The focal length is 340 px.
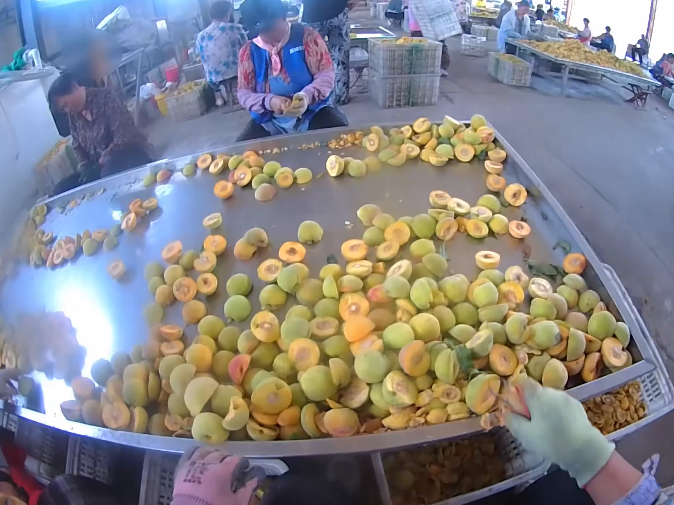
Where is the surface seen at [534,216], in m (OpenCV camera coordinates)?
(0.551, -0.108, 0.825)

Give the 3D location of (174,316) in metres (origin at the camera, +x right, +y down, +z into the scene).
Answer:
(-0.375, 0.140, 0.692)

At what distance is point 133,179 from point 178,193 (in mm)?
364

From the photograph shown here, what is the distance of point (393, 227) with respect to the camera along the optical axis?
0.781 metres

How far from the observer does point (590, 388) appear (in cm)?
41.7

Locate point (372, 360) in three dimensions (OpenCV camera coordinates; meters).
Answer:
(0.052, 0.164, 0.491)

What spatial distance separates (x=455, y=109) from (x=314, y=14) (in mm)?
1378

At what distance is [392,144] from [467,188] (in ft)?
0.969

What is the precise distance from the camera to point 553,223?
76.5 centimetres

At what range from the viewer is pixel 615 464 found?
21.3 cm

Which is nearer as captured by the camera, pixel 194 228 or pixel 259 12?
pixel 194 228

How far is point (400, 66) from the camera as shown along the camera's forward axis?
2262mm

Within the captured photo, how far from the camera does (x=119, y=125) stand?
4.411 ft

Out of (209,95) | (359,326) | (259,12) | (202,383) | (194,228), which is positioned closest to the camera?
(202,383)

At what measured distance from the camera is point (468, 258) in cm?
72.7

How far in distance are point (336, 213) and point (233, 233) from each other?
28.5 centimetres

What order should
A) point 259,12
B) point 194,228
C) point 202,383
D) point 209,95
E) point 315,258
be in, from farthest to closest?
point 209,95
point 259,12
point 194,228
point 315,258
point 202,383

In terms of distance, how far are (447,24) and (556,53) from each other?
1562mm

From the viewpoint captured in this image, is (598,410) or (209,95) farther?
(209,95)

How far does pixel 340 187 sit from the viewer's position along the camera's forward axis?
3.295ft

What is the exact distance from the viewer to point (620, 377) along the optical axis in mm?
412

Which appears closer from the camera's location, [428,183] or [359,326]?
[359,326]

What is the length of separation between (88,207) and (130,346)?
3.240 ft
